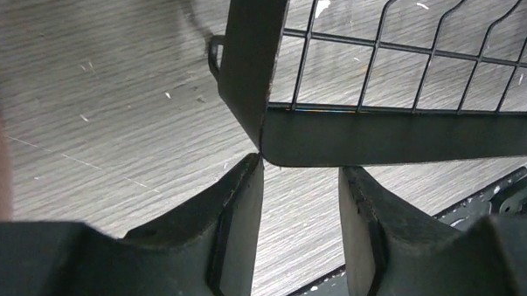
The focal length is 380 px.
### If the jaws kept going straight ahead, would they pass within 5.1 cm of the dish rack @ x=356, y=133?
Yes.

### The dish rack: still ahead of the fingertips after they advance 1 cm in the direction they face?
Yes.

